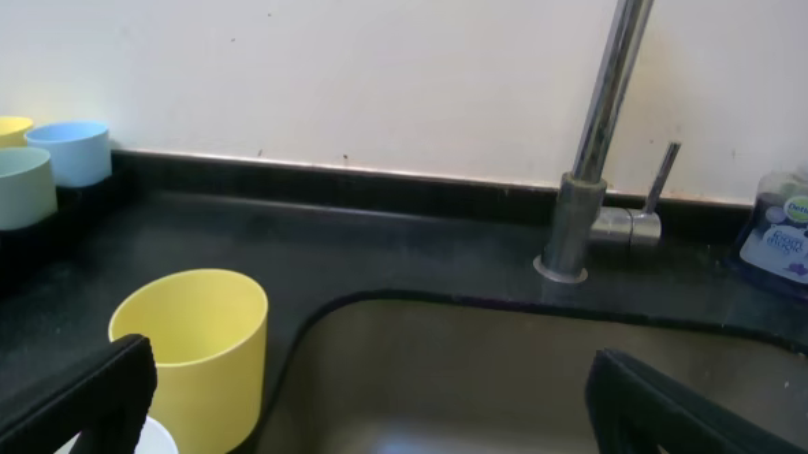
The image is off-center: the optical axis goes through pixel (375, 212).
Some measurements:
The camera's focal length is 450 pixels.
the fingertips are the origin. camera axes are x right, y up, z backward. where is the yellow cup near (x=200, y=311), in centimeters?
Answer:
-10.3, -2.8, -16.3
I'm trying to figure out where the faucet is compared to the tips of the gripper fingers. Can you give me x, y, z in centimeters? The axes follow the camera: x right, y up, z backward.
Answer:
17.7, 2.2, -27.1
